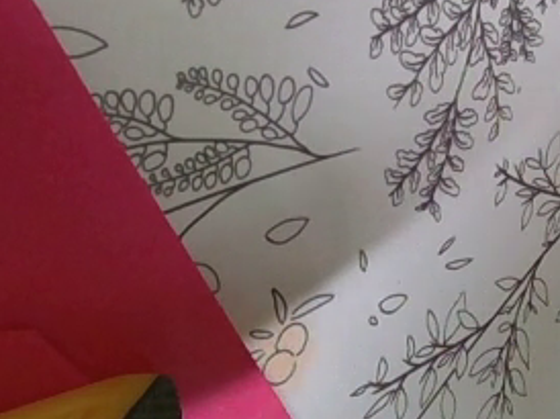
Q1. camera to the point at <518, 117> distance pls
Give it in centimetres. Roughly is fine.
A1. 13

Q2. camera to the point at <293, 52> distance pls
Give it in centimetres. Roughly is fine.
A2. 10

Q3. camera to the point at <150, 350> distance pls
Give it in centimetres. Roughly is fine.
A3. 10

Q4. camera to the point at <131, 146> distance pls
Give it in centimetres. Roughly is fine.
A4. 9

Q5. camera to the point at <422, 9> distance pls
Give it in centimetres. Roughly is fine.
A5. 11

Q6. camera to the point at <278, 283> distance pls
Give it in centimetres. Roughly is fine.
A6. 11

